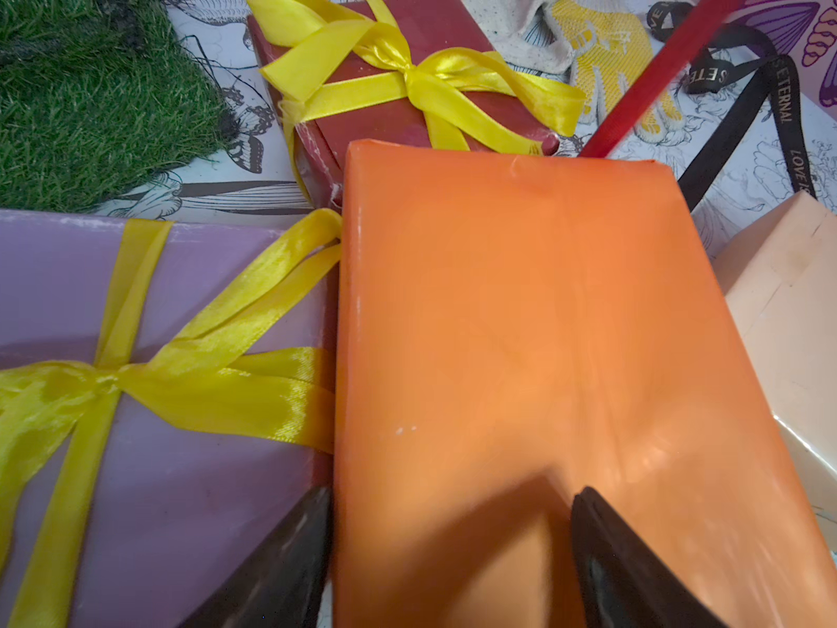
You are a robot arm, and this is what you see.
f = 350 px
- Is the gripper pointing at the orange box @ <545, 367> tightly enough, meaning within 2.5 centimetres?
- no
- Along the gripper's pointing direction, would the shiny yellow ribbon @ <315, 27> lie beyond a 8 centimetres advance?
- yes
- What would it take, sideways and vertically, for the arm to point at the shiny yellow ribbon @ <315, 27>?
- 6 centimetres left and 12 centimetres up
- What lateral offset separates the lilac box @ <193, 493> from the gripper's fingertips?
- 8 centimetres left
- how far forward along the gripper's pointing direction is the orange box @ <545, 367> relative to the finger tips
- 2 centimetres
